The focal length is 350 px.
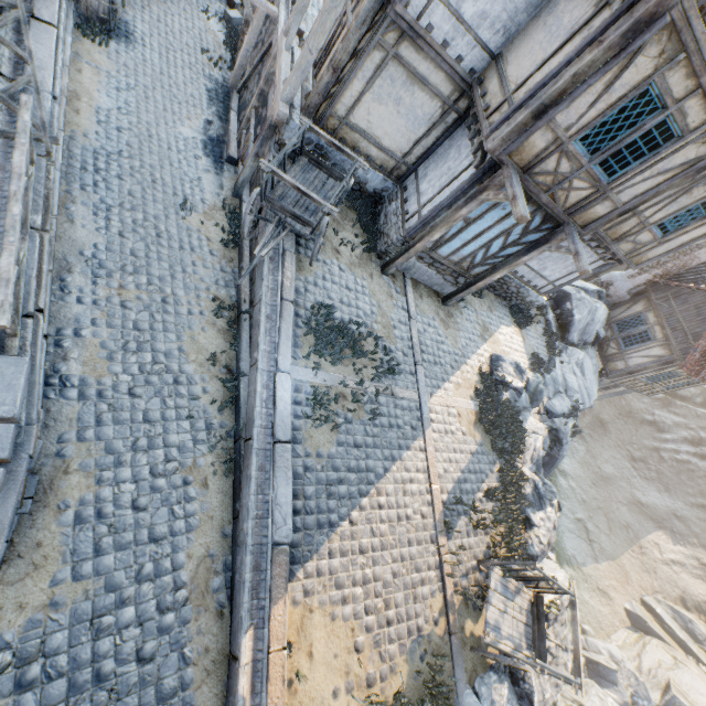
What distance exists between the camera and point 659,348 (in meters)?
17.2

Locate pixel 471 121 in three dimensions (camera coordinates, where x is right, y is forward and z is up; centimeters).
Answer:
(288, 859, 562)

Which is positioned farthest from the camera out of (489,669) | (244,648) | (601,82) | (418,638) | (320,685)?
(489,669)

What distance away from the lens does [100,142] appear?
30.1ft

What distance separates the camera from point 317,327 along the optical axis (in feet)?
25.3

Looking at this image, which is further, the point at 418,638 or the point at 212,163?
the point at 212,163

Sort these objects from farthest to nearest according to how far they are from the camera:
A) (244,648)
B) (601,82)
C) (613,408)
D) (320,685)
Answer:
1. (613,408)
2. (601,82)
3. (320,685)
4. (244,648)

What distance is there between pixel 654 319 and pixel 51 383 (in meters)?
23.4

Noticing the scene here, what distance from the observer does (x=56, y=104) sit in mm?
6297

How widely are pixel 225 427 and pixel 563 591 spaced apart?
27.0ft

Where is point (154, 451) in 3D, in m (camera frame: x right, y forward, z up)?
(-3.50, 6.25, -1.75)

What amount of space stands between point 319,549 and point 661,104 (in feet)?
33.2

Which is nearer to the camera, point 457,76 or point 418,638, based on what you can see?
point 418,638

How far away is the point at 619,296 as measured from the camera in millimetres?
18609

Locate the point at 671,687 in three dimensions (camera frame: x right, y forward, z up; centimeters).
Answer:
(2037, 2259, -2143)

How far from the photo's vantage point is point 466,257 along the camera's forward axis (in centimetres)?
1030

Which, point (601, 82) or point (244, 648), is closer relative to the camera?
point (244, 648)

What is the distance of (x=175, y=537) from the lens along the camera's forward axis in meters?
5.78

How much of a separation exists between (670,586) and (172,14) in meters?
49.2

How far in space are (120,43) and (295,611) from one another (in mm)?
16892

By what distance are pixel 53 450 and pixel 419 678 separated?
755cm

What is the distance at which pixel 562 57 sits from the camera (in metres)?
6.20

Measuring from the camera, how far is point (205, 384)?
7406 millimetres
